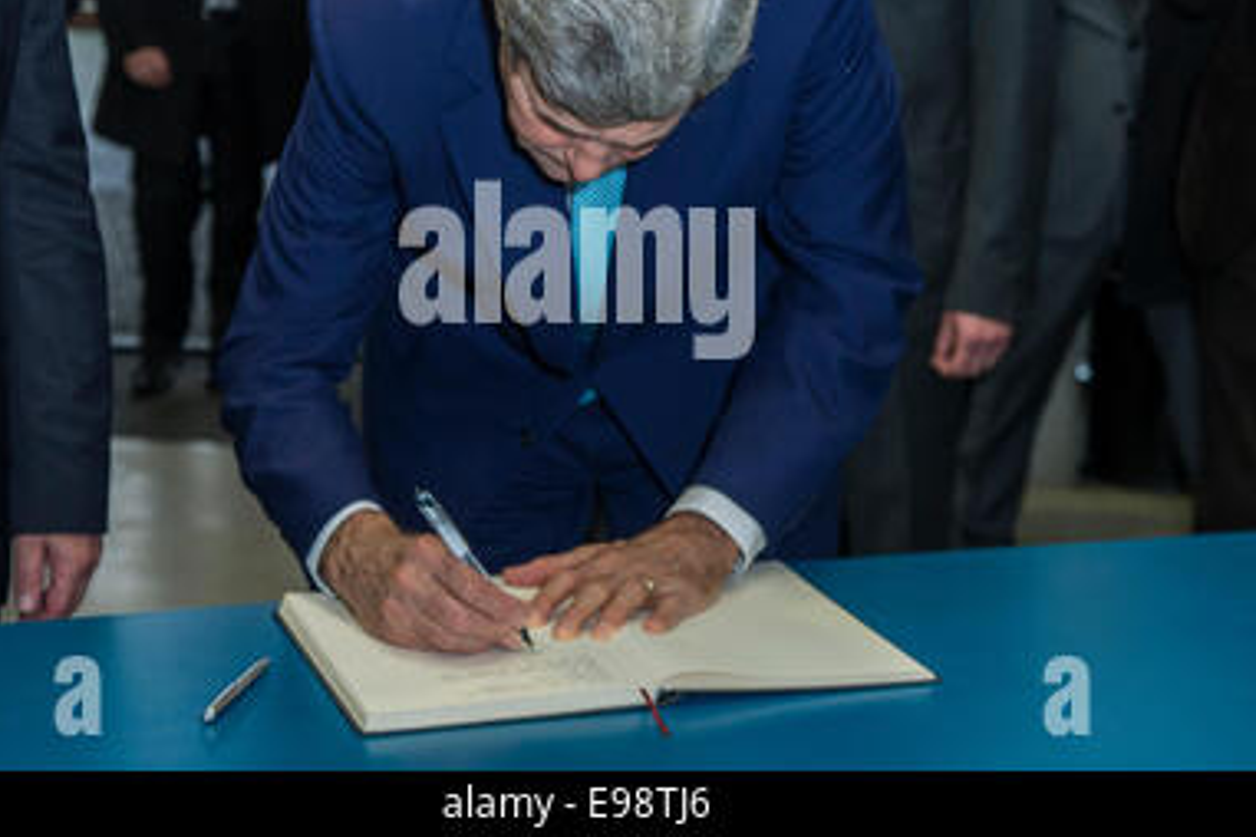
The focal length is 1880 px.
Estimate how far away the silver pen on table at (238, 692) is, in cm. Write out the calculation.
Edge pixels: (203, 722), (269, 657)
True size: about 7.0 cm
Size in the image = sqrt((269 - 203)^2 + (722 - 657)^2) = 93 px
Depth = focal length * true size / size in the image = 1880 * 7.0 / 93 = 141.5 cm
